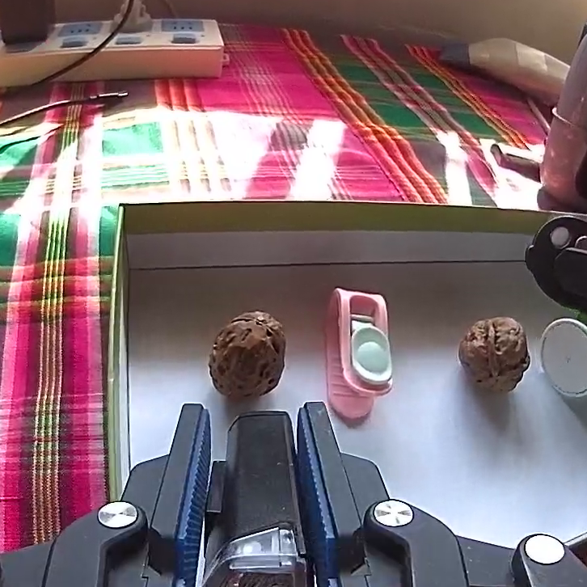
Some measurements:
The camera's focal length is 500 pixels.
> Suppose the mint disc got nudged directly away from the green-and-white spool. Would it move to the right or left in the image?
A) left B) right
A)
> Looking from the camera, where would a wedge on the green-and-white spool stop it from drifting sideways into the mint disc, right or left?
A) right B) left
B)
> To centre the white tray at x=455, y=236, which direction would be productive to pan, left or right?
A) left B) right
B)
